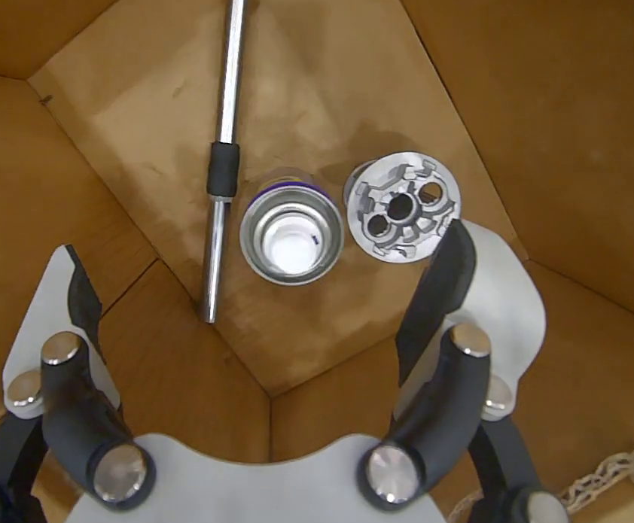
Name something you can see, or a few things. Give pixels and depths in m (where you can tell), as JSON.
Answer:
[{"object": "round metal hub", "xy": [403, 208], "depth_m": 0.199}, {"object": "box walls", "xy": [555, 76], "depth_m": 0.140}, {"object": "small upright metal can", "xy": [291, 236]}, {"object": "long metal rod", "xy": [227, 113], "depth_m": 0.201}]

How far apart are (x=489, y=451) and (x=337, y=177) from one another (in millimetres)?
185

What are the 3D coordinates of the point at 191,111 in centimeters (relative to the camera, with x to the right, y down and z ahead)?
(-8.0, -9.3, 21.4)

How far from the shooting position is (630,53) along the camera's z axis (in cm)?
10.5

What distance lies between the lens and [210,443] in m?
0.206

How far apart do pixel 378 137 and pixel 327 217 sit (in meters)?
0.096

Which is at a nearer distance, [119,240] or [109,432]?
[109,432]

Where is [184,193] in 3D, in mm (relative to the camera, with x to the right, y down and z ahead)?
(-89, -43, 233)

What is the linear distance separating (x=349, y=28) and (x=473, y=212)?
149 millimetres

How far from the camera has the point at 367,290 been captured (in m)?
0.276

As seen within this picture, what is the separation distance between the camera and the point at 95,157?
0.216 m

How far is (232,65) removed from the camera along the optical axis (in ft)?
0.629

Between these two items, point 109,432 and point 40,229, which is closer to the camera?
point 109,432

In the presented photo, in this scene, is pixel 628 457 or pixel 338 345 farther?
pixel 338 345

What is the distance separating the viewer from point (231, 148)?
20.8 centimetres

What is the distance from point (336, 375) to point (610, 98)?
0.761 feet

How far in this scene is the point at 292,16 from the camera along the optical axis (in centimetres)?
19.9

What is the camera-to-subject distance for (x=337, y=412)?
257 millimetres
